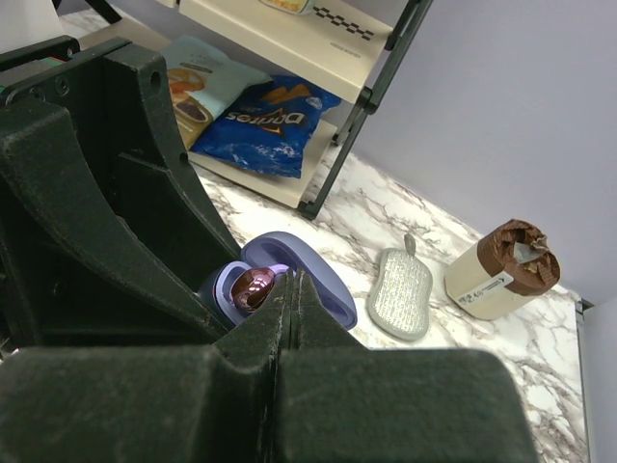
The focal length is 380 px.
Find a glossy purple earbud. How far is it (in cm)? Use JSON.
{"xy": [254, 285], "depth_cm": 14.0}
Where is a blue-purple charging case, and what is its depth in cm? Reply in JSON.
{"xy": [273, 248], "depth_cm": 15.5}
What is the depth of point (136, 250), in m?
0.121
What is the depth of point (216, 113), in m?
0.576
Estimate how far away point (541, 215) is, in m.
0.678
